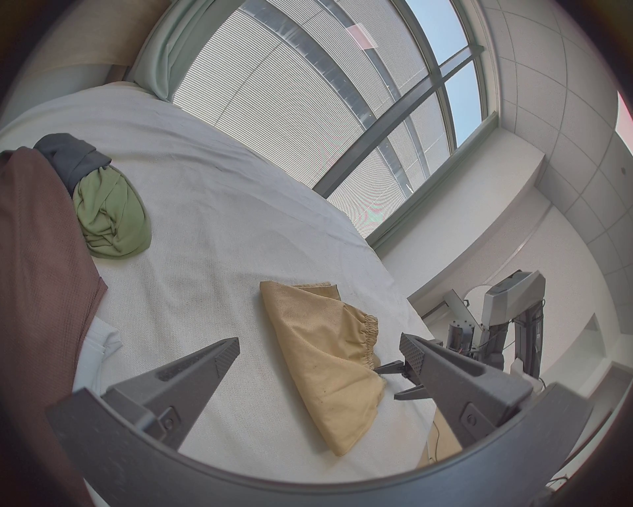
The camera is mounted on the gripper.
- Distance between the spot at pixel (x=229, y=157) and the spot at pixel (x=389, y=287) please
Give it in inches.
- roughly 38.2 inches
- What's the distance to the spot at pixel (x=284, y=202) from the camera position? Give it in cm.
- The spot at pixel (x=284, y=202) sits about 63.1 centimeters away.
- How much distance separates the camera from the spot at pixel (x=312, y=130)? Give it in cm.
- I'd say 109.2 centimeters.
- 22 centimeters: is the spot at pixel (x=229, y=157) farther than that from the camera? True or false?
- true
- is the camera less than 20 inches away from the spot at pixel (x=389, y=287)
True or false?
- false
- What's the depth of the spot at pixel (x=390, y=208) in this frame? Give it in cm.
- I'd estimate 188.3 centimeters.
